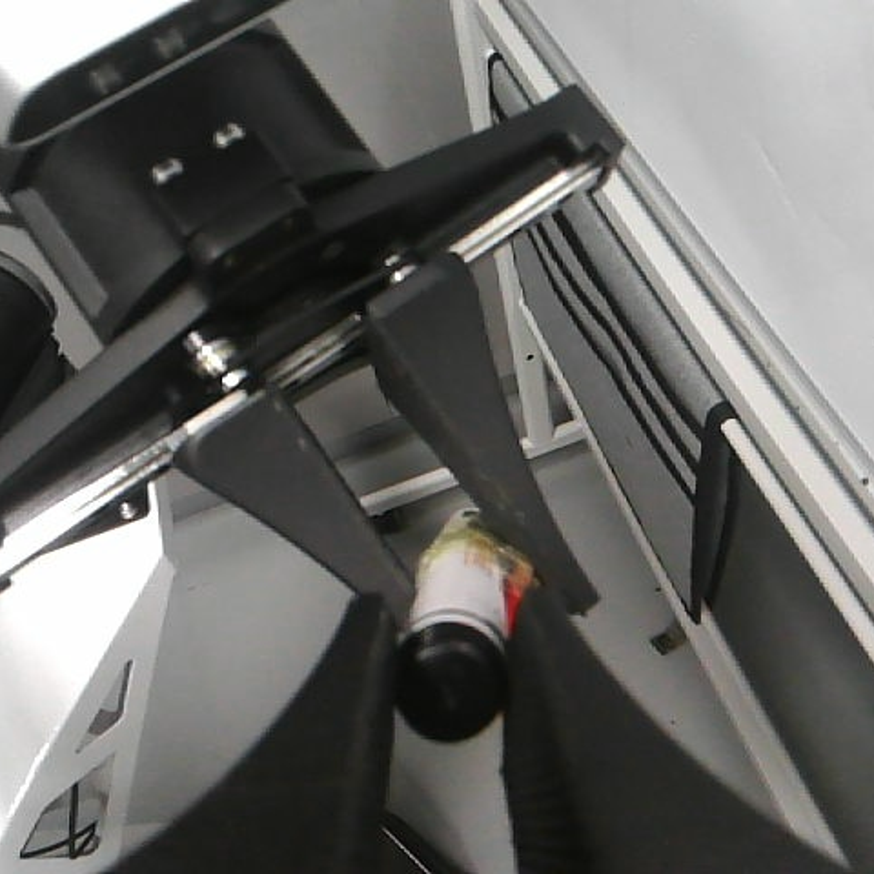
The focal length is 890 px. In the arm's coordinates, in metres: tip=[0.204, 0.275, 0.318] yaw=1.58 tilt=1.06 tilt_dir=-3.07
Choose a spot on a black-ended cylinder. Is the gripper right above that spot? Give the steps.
Black-ended cylinder: pixel (454, 636)
Spot straight below the gripper: (462, 660)
Offset right in the image: about 0.001 m
Offset up in the image: about -0.006 m (measured in the arm's xy plane; from this camera angle, the point appears above the landing spot)
Image right, in the arm's axes = (cos(yaw), sin(yaw)) = (cos(1.58), sin(1.58)) = (-0.009, 1.000)
Image up, in the arm's axes = (-sin(yaw), cos(yaw)) = (-1.000, -0.009)
Move = offset right * image right + offset up * image up = 0.001 * (-0.009, 1.000) + (-0.006) * (-1.000, -0.009) = (0.006, 0.001) m
New position = tip + move = (0.204, 0.275) + (0.006, 0.001) = (0.210, 0.276) m
Length of the move = sqrt(0.006^2 + 0.001^2) = 0.006 m
Lined up (within 0.02 m)? 0.006 < 0.02, so yes
